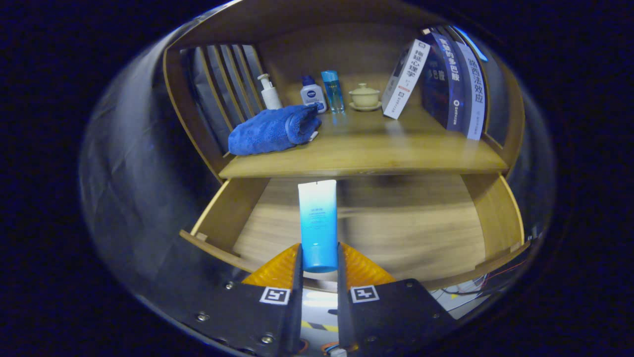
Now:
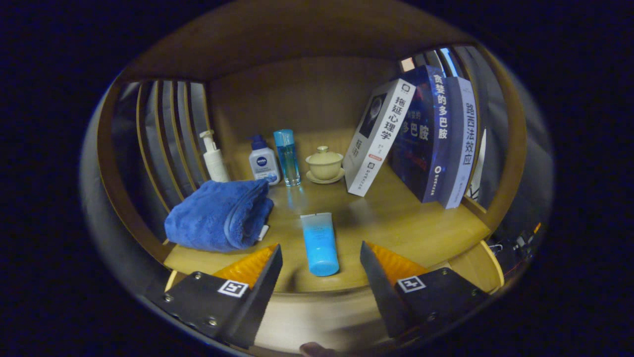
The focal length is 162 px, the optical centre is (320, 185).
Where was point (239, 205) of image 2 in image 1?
[297, 112]
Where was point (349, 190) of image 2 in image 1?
[385, 113]
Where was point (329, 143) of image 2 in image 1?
[368, 82]
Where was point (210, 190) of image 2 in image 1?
[269, 112]
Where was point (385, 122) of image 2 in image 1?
[409, 65]
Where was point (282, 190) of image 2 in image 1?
[328, 115]
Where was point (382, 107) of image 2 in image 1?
[406, 56]
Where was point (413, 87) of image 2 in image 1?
[428, 45]
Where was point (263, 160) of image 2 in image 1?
[313, 93]
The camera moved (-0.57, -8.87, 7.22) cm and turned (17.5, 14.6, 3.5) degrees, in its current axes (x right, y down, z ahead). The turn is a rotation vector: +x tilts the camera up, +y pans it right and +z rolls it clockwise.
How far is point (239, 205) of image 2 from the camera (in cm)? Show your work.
Match in image 1: (297, 112)
Lens distortion: too large to triangulate
Estimated depth ~ 19.3 cm
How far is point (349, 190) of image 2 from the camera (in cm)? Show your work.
Match in image 1: (385, 113)
Lens distortion: too large to triangulate
Estimated depth ~ 28.8 cm
